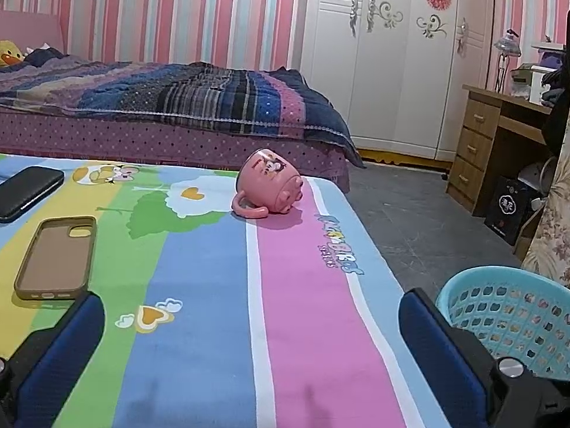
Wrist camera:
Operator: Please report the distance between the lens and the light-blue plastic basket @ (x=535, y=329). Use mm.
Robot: 340
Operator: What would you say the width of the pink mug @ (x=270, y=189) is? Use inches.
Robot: 4
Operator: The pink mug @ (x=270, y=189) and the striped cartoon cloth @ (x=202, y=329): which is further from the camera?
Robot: pink mug
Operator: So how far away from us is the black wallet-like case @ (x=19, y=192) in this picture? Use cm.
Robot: 44
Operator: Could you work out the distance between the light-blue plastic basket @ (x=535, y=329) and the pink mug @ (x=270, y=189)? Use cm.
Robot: 42
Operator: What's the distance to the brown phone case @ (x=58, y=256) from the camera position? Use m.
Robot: 0.35
